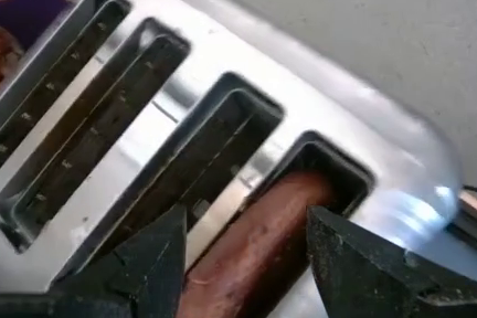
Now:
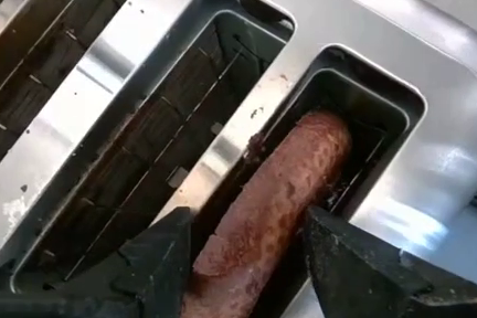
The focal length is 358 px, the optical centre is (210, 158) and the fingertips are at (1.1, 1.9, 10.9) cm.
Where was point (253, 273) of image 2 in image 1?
[232, 285]
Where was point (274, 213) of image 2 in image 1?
[250, 246]
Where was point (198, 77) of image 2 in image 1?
[217, 135]
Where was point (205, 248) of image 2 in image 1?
[199, 265]
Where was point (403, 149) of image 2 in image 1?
[362, 209]
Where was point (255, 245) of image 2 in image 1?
[234, 266]
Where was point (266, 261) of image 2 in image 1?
[243, 278]
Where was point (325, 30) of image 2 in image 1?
[307, 118]
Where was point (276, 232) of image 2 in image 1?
[252, 259]
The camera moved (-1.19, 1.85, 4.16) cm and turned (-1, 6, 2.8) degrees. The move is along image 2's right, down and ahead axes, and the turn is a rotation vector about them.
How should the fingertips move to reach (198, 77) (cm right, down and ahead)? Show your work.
Same point in image 1: (217, 135)
Lens distortion: small
Corrected for the turn = (217, 135) rotated by (1, -6, -2.8) degrees = (178, 129)
Parallax in y = 129 - 77 = 52 px
Pixels from centre = 129 - 158 = -29 px
Depth = (focal length · move down - pixels from centre · move ahead) / parallax = (358 · 1.85 - (-29) · 4.16) / 52 = (662.3 - (-120.64)) / 52 = 782.94 / 52 = 15.1 cm
Right of the camera = (x - centre x) · depth / focal length = (198 - 210) · 15.1 / 358 = -0.5 cm
Down from the camera = (y - centre y) · depth / focal length = (77 - 158) · 15.1 / 358 = -3.4 cm
Offset = (right, down, depth) - fingertips = (-0.5, -3.4, 15.1) - (1.1, 1.9, 10.9) = (-1.6, -5.3, 4.2) cm
Would the fingertips close on that exact spot? no
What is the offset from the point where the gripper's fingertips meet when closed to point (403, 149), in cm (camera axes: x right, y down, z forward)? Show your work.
Same point in image 1: (362, 209)
Lens distortion: small
Corrected for the turn = (362, 209) rotated by (1, -6, -2.8) degrees = (321, 195)
Parallax in x = 321 - 403 = -82 px
Pixels from centre = 321 - 210 = 111 px
Depth = (focal length · move right - pixels from centre · move ahead) / parallax = (358 · (-1.19) - 111 · 4.16) / (-82) = (-426.02 - 461.76) / (-82) = -887.78 / (-82) = 10.8 cm
Right of the camera = (x - centre x) · depth / focal length = (403 - 210) · 10.8 / 358 = 5.8 cm
Down from the camera = (y - centre y) · depth / focal length = (149 - 158) · 10.8 / 358 = -0.3 cm
Offset = (right, down, depth) - fingertips = (5.8, -0.3, 10.8) - (1.1, 1.9, 10.9) = (4.7, -2.2, -0.1) cm
Would the fingertips close on that exact spot? no
